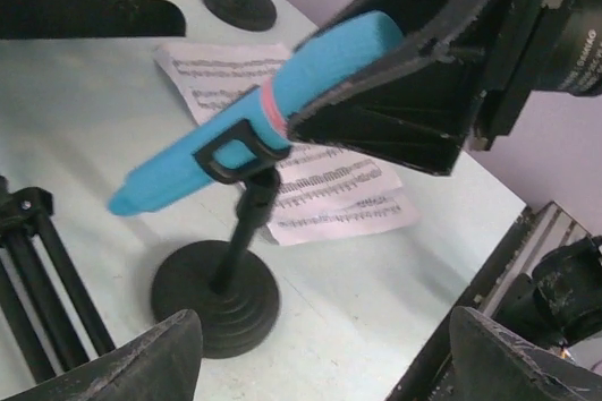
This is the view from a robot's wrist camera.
quick one: does the mic holder near (x=214, y=280) move right or left to get to the blue toy microphone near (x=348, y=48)? Answer: Right
Up or down in the image: which way must the blue toy microphone move to reach the mic holder near (x=214, y=280)? Answer: Down
If the gripper travels 0.08 m the way it's pointing, do its fingertips pass the point level with the blue toy microphone? True or false? Answer: False
Looking at the blue toy microphone, would the mic holder near (x=214, y=280) have to come closer to the camera or go farther from it to end up there? Answer: Closer
